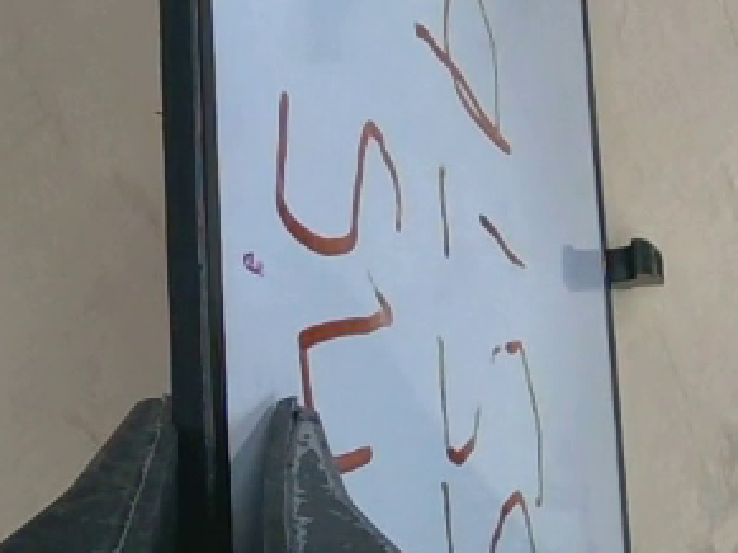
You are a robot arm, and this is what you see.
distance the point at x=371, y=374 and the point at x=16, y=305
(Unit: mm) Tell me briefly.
Around 204 mm.
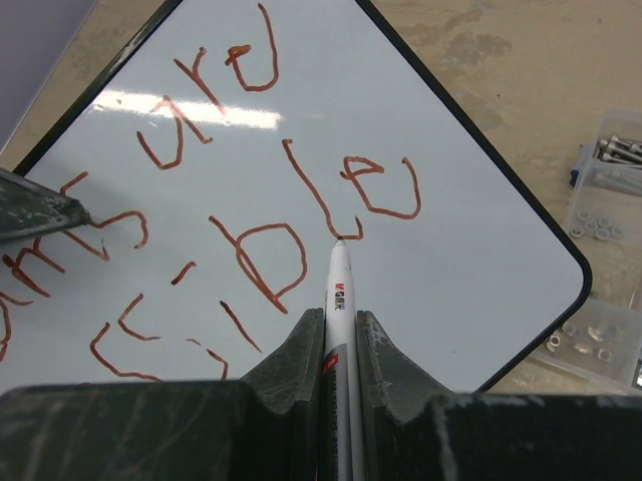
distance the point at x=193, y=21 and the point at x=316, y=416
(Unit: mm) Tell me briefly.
Around 214 mm.
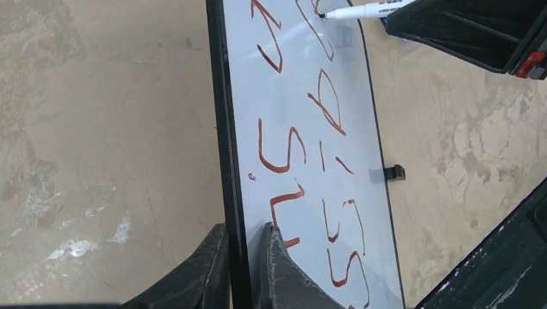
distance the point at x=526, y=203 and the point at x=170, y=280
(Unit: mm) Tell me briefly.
Around 528 mm.
